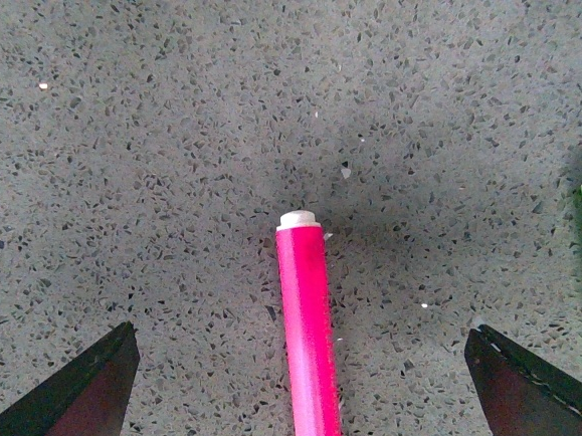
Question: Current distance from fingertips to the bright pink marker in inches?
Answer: 1

